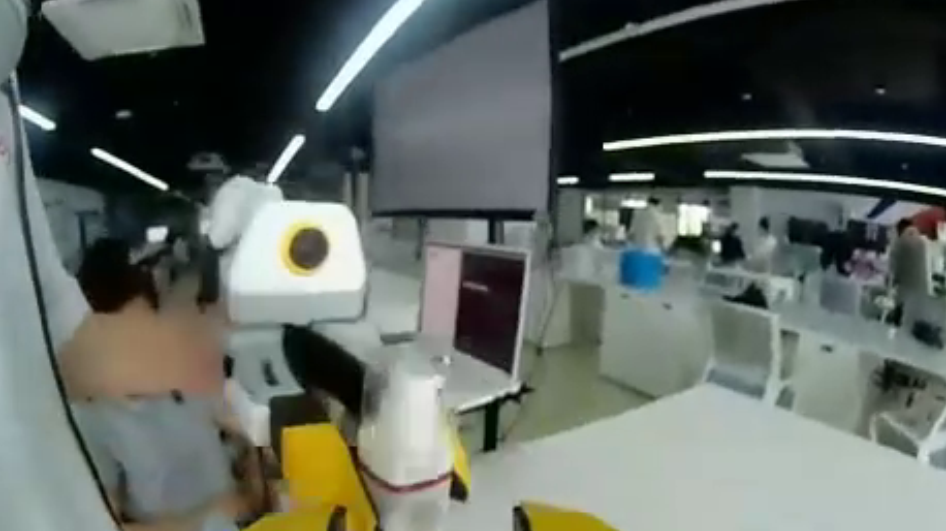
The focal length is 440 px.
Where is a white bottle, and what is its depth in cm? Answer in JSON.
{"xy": [403, 422], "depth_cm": 13.4}
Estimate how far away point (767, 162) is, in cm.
346.7
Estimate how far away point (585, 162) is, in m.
5.064
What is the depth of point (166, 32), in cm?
197.5
